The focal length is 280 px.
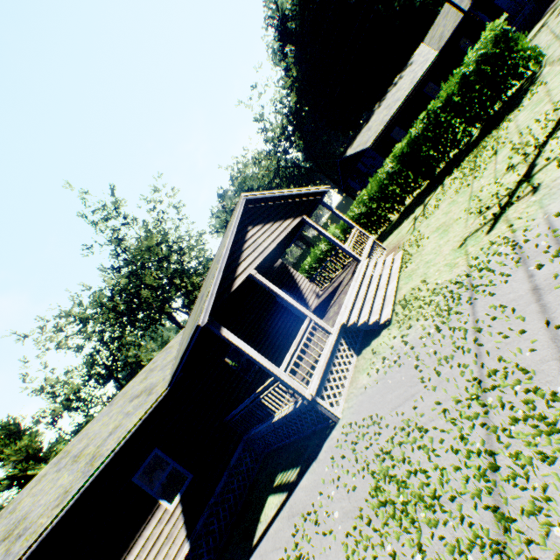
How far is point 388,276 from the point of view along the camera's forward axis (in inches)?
433

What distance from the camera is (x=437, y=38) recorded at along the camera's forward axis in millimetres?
25688

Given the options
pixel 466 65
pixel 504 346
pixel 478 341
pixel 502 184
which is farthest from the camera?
pixel 466 65

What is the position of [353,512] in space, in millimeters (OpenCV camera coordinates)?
(1307, 4106, 4949)

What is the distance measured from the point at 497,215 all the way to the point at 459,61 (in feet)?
93.0

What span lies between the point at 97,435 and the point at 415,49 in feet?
172

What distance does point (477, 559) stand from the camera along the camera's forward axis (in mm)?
2994

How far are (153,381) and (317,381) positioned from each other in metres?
7.30

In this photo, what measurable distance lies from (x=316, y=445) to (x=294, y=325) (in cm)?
805

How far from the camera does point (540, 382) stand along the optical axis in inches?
142

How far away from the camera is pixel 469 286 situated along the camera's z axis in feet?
20.7

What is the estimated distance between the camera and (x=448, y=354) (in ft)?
17.9

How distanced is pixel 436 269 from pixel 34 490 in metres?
15.4

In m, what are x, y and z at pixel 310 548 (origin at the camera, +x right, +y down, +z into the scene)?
(0.57, 5.10, 5.33)

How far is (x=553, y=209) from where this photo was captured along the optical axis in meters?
5.52

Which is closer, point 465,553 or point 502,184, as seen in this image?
point 465,553

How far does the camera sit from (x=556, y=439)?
9.96ft

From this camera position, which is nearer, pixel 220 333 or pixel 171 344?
pixel 220 333

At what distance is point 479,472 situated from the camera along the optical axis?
348 cm

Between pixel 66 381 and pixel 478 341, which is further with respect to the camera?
pixel 66 381

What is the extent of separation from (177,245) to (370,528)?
4581cm

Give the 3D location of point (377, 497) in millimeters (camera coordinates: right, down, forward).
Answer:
(1633, 3640, 4688)

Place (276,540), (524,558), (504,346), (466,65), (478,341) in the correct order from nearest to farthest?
(524,558) < (504,346) < (478,341) < (276,540) < (466,65)
